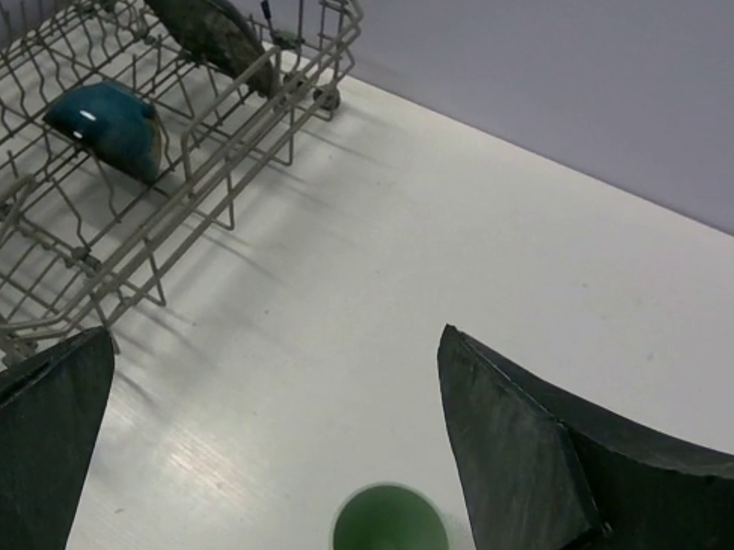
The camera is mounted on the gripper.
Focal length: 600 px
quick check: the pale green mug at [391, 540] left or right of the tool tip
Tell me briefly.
Right for the pale green mug at [391, 540].
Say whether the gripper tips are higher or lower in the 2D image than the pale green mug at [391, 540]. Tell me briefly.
The gripper tips are higher in the 2D image.
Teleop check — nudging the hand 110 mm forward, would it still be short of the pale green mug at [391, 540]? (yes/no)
No
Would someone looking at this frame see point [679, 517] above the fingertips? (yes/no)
No.
